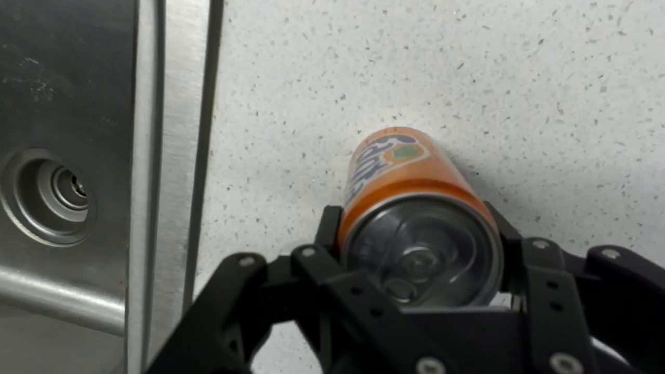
<question>how far apart the can at [402, 169] and the sink at [176, 156]
Measure in mm.</question>
<answer>148 millimeters</answer>
<question>From this vantage point, how far off is the can at [402, 169]? Measure in mm.</question>
<answer>145 millimeters</answer>
<question>the depth at the spot at [110, 50]? Measure in mm.</question>
<answer>342 millimeters</answer>
<question>Tell me whether the sink at [176, 156] is closer to the camera than the spot at [359, 192].</question>
<answer>no</answer>
<question>Am I right that the spot at [236, 168] is closer to the camera than the spot at [88, 281], or not?</question>
<answer>yes</answer>
